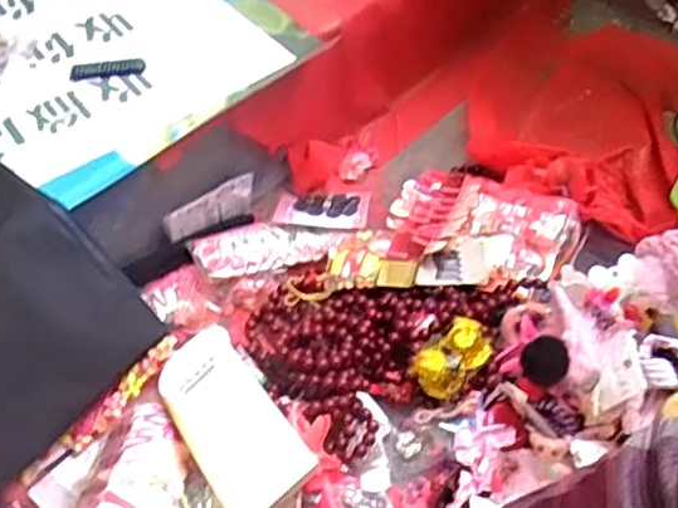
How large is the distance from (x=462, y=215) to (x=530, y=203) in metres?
0.100

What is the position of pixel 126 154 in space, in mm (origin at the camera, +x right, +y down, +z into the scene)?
(-245, -115, 840)

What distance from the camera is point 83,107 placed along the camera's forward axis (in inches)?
35.54

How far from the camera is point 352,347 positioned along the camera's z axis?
0.804 meters

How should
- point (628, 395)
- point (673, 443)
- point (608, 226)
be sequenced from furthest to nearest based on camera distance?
point (608, 226), point (628, 395), point (673, 443)

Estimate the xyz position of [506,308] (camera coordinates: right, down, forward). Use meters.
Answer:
(0.189, 0.062, 0.799)

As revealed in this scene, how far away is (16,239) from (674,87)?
103.8cm

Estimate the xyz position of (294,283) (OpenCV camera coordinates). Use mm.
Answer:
(-56, 38, 922)

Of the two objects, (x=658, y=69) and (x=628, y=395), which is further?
(x=658, y=69)

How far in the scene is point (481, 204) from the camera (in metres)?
0.933

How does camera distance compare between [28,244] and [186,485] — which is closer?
[186,485]

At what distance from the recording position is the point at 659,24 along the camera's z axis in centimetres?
124.8

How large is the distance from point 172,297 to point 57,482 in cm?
24.8

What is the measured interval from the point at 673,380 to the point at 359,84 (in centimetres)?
63.8

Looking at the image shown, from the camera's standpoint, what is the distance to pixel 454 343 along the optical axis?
2.514ft

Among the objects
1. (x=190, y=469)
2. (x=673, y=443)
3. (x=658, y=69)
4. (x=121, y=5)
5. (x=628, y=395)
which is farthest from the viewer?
(x=658, y=69)

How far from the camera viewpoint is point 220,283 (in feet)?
2.960

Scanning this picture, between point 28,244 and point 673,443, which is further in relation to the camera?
point 28,244

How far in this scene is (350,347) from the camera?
0.804 metres

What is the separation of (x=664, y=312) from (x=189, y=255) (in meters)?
0.572

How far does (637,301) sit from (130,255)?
1.929ft

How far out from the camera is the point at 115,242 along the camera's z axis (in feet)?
2.852

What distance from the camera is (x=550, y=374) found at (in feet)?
2.328
